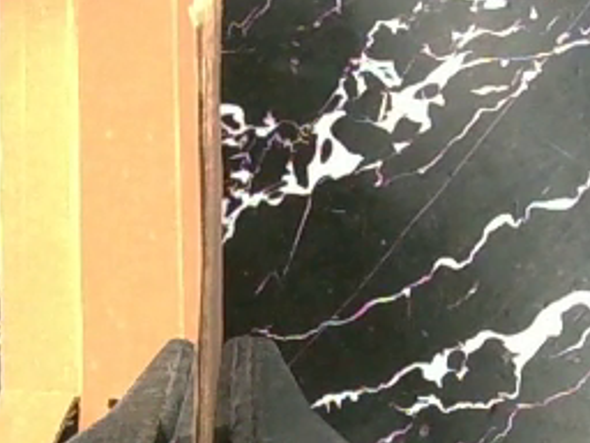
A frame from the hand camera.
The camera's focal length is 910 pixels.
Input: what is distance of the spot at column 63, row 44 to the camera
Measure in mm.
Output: 351
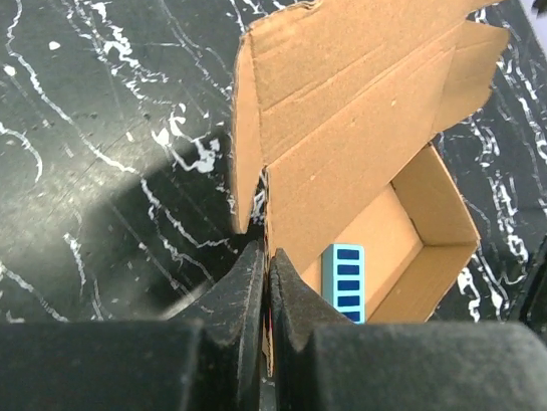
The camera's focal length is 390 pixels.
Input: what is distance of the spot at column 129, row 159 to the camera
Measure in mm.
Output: 225
